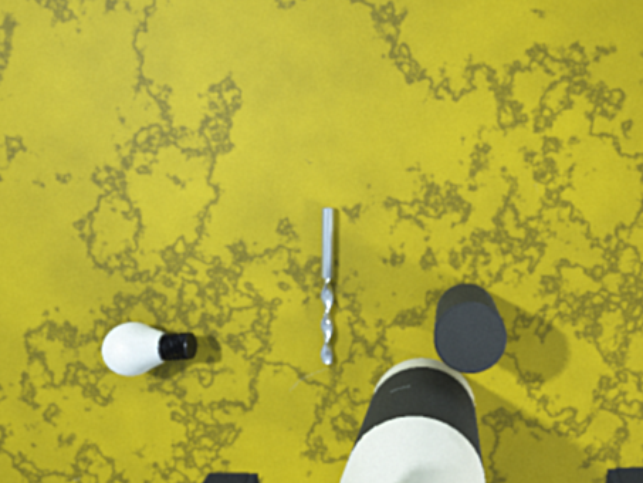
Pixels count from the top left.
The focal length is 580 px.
Q1. Check which of the bulb at pixel (145, 348) and the cylinder at pixel (469, 330) is farther from the camera.
A1. The bulb lies farther out.

Q2. What depth would a depth sensor at the camera report for the surface at (412, 198)?
A2. That's 287 mm.

Q3. Of the surface at (205, 148) and the surface at (419, 432), which has the smaller depth?
A3. The surface at (419, 432) is the nearer one.

Q4. If I drew a straight line from the cylinder at pixel (469, 330) to the surface at (504, 399), how long would it be?
A4. Straight line: 77 mm.

Q5. What's the z-distance of the surface at (98, 455) from the camera?
A5. Looks like 334 mm.

Q6. The surface at (375, 303) — depth?
A6. Close to 295 mm.

Q7. How far is the surface at (270, 357) from me, looking through this camera?
A7. That's 309 mm.

Q8. Is the separation between the surface at (504, 399) and the camera under 400 mm? Answer yes or no.
A8. yes

